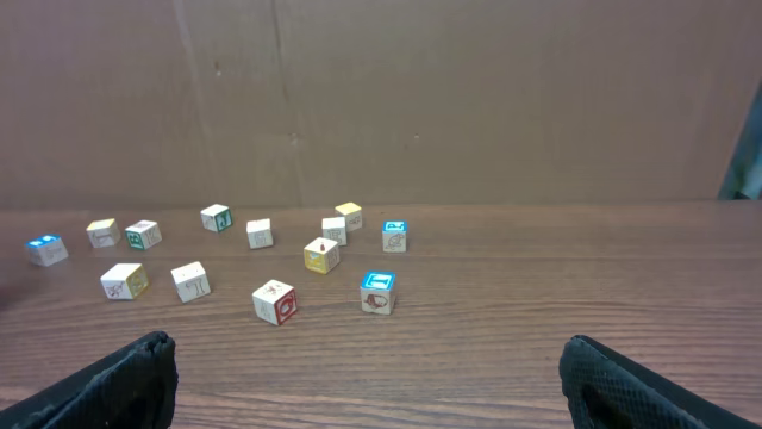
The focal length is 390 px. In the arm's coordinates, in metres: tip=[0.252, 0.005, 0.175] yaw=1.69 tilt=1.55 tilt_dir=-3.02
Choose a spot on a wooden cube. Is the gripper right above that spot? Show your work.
Wooden cube: at (274, 298)
Going straight down, the gripper lands: below the image
Error right in the image ≈ -0.109 m
Error up in the image ≈ 0.233 m
Image right, in the arm's axes = (cos(yaw), sin(yaw)) = (cos(1.69), sin(1.69)) = (-0.119, 0.993)
Image up, in the arm's axes = (-sin(yaw), cos(yaw)) = (-0.993, -0.119)
Move = error right * image right + error up * image up = -0.109 * (-0.119, 0.993) + 0.233 * (-0.993, -0.119) = (-0.218, -0.136) m
New position = tip + move = (0.252, 0.005) + (-0.218, -0.136) = (0.034, -0.131) m
Length of the move = sqrt((-0.218)^2 + (-0.136)^2) = 0.257 m
Lined up (within 0.02 m)? 0.257 >= 0.02, so no
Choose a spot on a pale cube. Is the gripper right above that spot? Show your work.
Pale cube: at (188, 275)
Going straight down, the gripper lands: below the image
Error right in the image ≈ -0.217 m
Error up in the image ≈ 0.281 m
Image right, in the arm's axes = (cos(yaw), sin(yaw)) = (cos(1.69), sin(1.69)) = (-0.119, 0.993)
Image up, in the arm's axes = (-sin(yaw), cos(yaw)) = (-0.993, -0.119)
Move = error right * image right + error up * image up = -0.217 * (-0.119, 0.993) + 0.281 * (-0.993, -0.119) = (-0.253, -0.249) m
New position = tip + move = (0.252, 0.005) + (-0.253, -0.249) = (-0.001, -0.244) m
Length of the move = sqrt((-0.253)^2 + (-0.249)^2) = 0.355 m
Lined up (within 0.02 m)? 0.355 >= 0.02, so no
